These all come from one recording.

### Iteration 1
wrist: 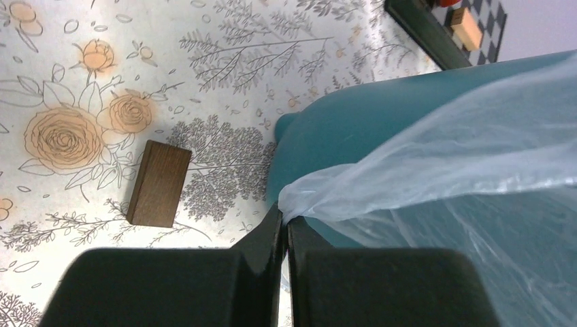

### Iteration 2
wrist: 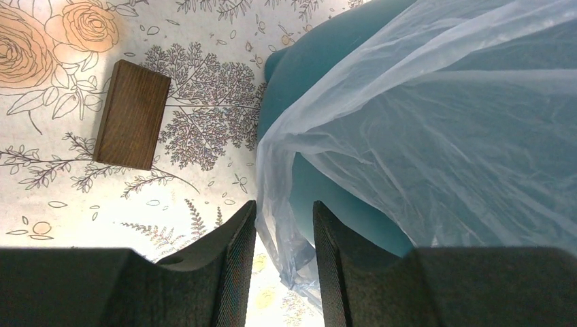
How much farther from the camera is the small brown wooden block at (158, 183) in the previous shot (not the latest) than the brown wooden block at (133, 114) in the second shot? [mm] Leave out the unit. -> 36
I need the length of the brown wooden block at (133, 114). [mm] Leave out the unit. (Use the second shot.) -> 59
